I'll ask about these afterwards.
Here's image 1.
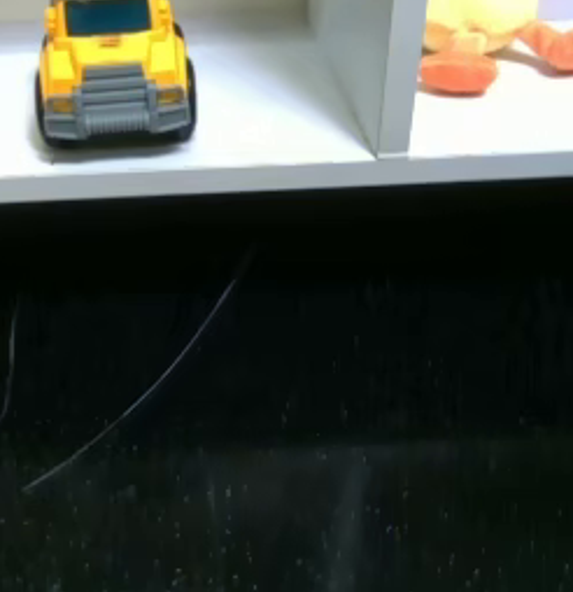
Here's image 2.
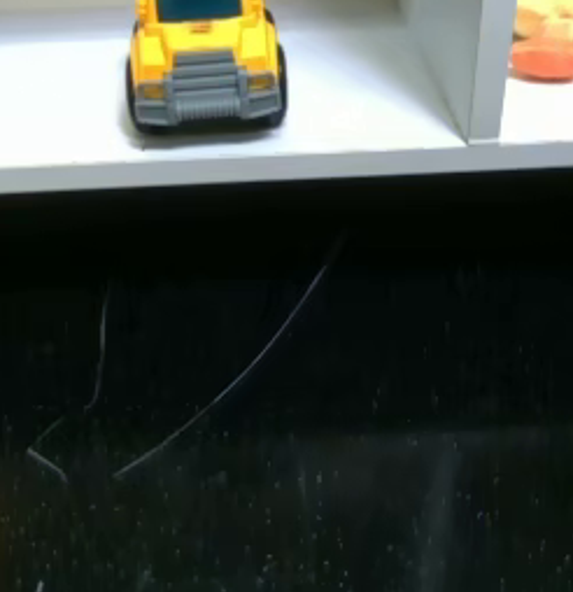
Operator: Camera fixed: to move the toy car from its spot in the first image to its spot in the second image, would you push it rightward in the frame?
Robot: Yes.
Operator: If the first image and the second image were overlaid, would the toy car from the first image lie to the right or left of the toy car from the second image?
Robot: Left.
